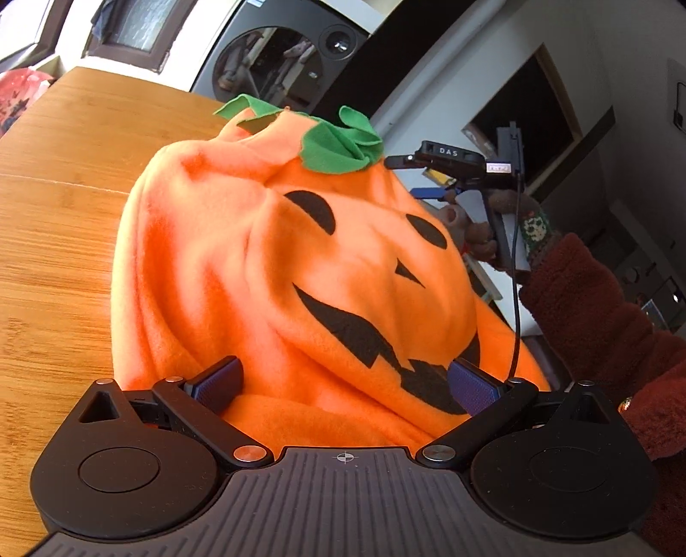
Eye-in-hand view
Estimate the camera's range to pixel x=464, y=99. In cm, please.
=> Depth: 219.7 centimetres.
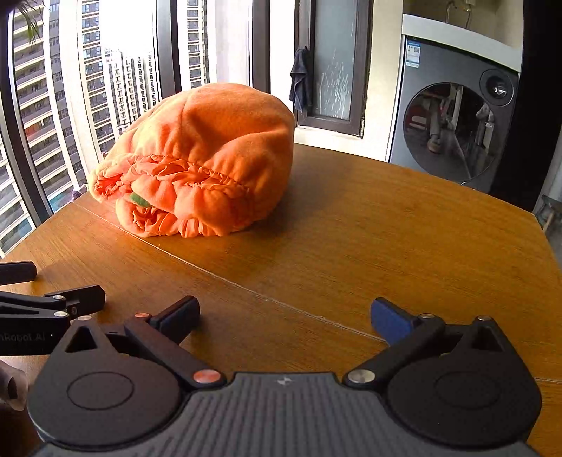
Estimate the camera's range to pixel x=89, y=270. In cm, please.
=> Depth: 17.3 centimetres.
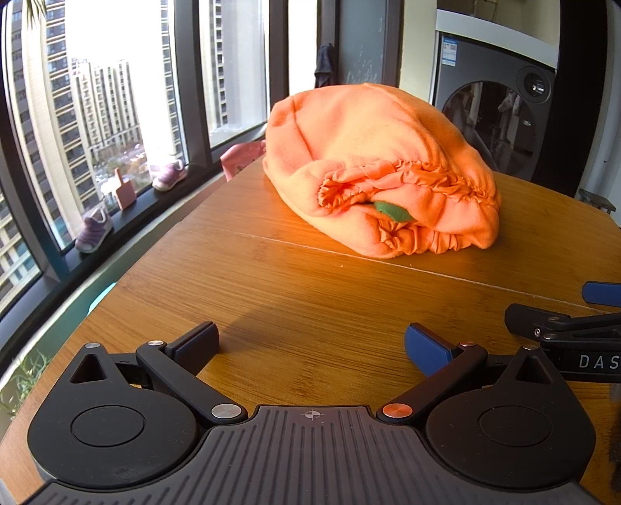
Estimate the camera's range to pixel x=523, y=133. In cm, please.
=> Depth: 106.7 centimetres.
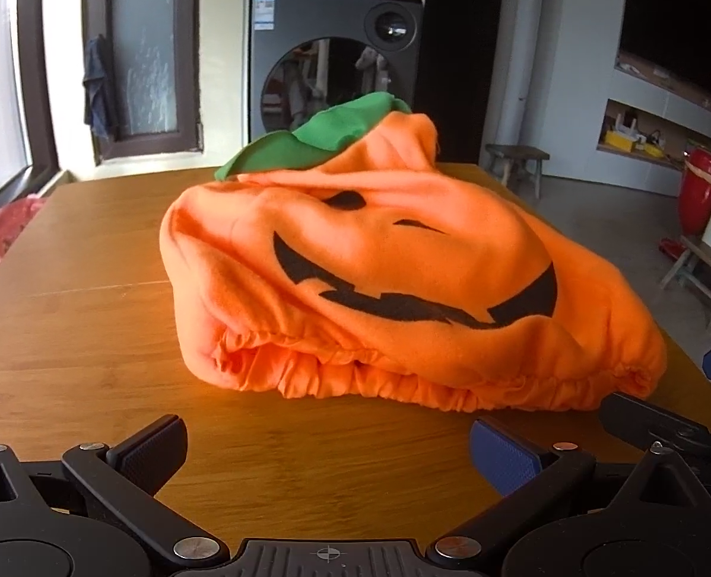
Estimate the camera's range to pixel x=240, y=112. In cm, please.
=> Depth: 156.2 centimetres.
